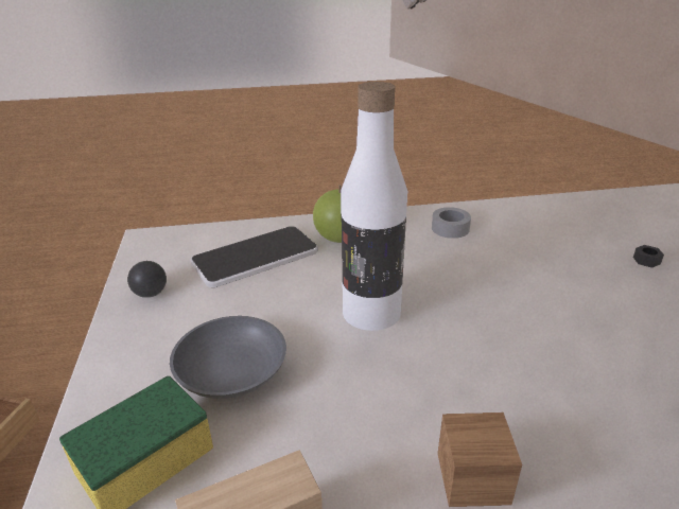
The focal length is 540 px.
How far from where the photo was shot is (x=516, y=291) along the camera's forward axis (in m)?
0.59

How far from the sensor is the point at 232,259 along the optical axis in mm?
635

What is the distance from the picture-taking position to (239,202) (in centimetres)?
279.4

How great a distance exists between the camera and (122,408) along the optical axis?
402 millimetres

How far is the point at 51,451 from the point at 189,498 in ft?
0.51

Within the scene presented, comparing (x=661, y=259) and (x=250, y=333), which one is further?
(x=661, y=259)

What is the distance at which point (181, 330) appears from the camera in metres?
0.54

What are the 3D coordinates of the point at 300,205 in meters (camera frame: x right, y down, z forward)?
(-0.197, -0.251, 2.753)

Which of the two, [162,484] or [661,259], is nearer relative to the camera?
[162,484]

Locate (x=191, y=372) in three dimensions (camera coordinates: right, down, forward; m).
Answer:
(-0.131, 0.105, 0.479)

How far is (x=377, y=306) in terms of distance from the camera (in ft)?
1.70

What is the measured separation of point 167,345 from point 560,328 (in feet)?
1.26

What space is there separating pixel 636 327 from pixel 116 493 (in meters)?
0.48

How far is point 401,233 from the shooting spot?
491 mm

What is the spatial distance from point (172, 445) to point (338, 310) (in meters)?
0.23

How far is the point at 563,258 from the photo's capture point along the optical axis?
64.1cm

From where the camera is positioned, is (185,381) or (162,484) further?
(185,381)
